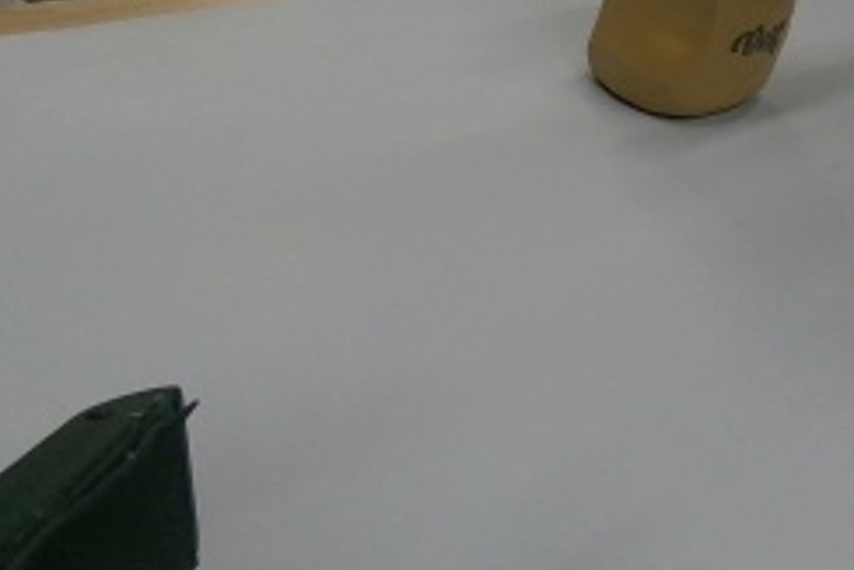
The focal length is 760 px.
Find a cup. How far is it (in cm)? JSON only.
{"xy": [698, 8], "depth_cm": 29.2}
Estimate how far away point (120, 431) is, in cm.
8.0
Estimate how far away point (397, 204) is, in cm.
25.8
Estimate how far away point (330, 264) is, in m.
0.232
